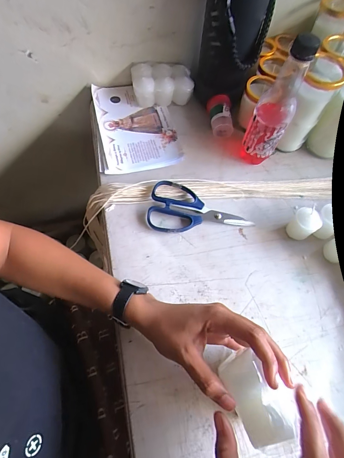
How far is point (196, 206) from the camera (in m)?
0.423
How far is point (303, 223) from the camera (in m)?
0.397
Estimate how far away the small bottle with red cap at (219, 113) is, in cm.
50.3
